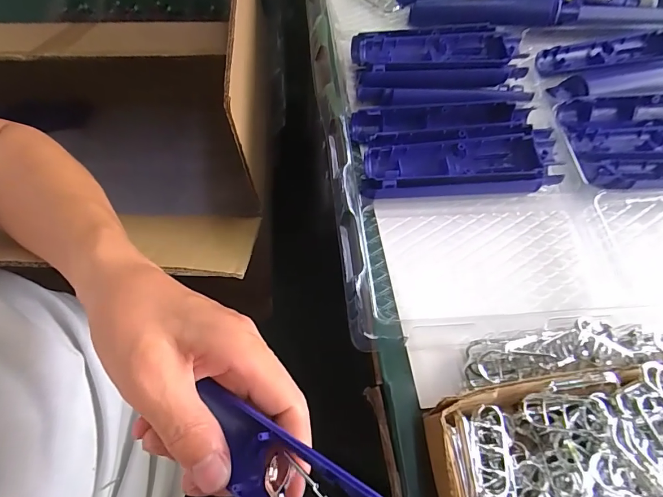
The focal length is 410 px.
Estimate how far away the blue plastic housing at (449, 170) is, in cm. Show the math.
Opposite edges: (361, 178), (554, 160)
Physical size ≈ 17.0 cm
Size in pixels = √((554 − 361)² + (178 − 160)²) = 194 px
Distance from the camera = focal length × physical size / size in pixels = 410 × 17.0 / 194 = 35.9 cm
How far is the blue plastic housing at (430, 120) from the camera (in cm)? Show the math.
Opposite edges: (349, 131), (531, 109)
Physical size ≈ 17.2 cm
Size in pixels = √((531 − 349)² + (131 − 109)²) = 183 px
Distance from the camera = focal length × physical size / size in pixels = 410 × 17.2 / 183 = 38.5 cm
